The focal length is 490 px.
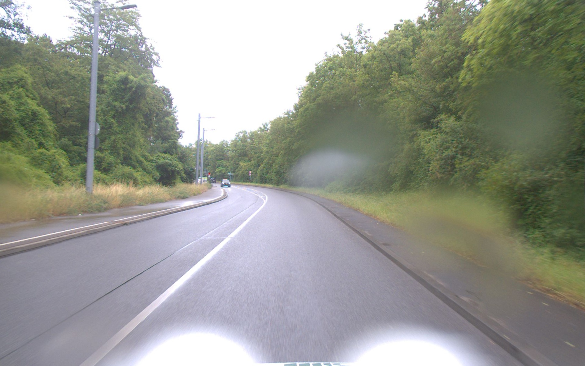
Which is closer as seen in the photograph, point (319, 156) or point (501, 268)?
point (501, 268)

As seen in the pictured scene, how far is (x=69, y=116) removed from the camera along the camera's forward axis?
147 ft

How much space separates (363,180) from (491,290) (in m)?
39.1

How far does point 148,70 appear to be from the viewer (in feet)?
153

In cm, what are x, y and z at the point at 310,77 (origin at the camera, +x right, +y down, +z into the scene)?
(166, -1195, 6011)

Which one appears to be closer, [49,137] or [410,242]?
[410,242]

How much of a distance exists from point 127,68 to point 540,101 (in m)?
34.0

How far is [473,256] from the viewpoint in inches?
370

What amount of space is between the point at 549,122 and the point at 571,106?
2301mm

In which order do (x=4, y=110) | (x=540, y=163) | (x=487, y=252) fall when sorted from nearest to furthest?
(x=487, y=252) < (x=540, y=163) < (x=4, y=110)

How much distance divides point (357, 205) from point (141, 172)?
22250mm

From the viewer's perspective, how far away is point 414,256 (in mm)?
9523

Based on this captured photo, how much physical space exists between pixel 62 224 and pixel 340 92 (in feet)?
122

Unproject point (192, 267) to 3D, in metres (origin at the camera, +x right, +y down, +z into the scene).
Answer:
(-1.85, 1.47, 8.65)

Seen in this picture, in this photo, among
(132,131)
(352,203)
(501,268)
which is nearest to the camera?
(501,268)

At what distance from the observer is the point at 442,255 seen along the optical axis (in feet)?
31.9

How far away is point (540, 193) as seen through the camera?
38.9 feet

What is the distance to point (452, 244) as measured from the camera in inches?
421

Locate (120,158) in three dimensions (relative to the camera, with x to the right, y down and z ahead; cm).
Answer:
(-1397, -165, 3880)

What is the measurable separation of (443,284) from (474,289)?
1.45 ft

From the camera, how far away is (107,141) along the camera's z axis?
127ft

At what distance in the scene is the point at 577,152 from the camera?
11.7 m

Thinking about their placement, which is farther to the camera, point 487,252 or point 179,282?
point 487,252
